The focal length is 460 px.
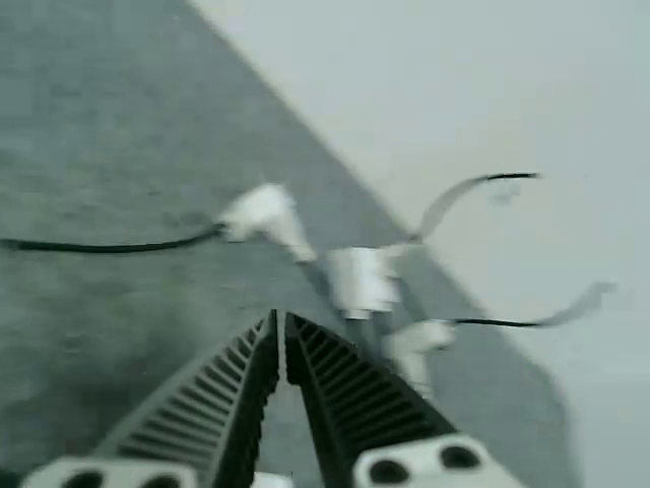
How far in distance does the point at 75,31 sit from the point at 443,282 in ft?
1.497

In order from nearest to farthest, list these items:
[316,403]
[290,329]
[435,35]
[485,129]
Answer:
1. [316,403]
2. [290,329]
3. [435,35]
4. [485,129]

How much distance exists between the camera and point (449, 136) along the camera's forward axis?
47.6cm

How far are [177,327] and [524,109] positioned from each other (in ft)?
1.271

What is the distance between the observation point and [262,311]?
299 millimetres

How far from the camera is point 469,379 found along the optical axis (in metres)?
0.504

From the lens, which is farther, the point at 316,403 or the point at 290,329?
the point at 290,329

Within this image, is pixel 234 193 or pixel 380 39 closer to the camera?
pixel 234 193

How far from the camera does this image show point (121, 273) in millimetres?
232

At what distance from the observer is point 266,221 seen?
0.304 meters

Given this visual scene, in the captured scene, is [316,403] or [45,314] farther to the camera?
[45,314]

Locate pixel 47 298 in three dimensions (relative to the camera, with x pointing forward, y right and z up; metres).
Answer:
(0.200, -0.120, -0.023)

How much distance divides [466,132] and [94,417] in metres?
0.415

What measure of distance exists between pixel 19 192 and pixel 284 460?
0.194 meters

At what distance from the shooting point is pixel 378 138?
18.98 inches

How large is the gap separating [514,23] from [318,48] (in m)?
0.172

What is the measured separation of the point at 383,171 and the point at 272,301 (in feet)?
0.827

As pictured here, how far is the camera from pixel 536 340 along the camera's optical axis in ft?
2.263

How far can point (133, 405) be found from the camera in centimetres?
20.8

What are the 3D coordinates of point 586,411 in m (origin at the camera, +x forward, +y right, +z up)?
(0.705, 0.405, -0.255)

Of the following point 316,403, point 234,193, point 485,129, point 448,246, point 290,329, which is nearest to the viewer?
point 316,403

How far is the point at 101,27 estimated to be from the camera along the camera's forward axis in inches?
11.77

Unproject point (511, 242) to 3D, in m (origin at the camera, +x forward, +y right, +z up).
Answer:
(0.566, 0.232, 0.003)
